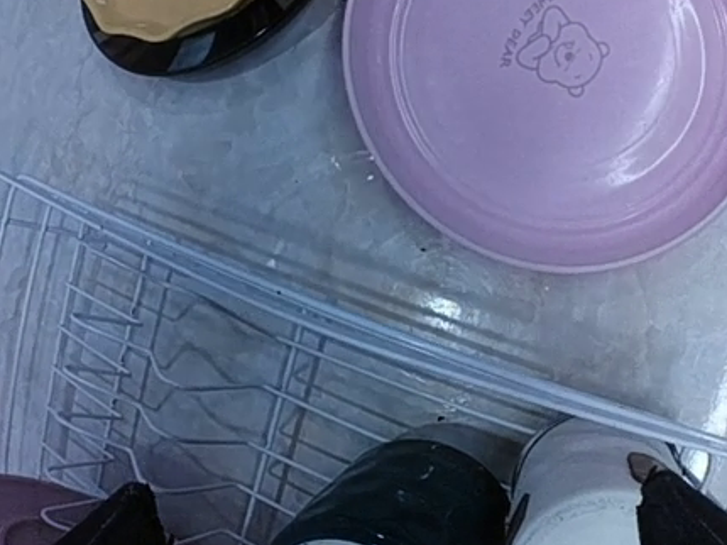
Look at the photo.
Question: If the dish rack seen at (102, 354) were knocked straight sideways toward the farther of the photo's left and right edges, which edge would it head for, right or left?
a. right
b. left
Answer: a.

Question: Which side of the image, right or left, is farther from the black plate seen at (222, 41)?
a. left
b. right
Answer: b.

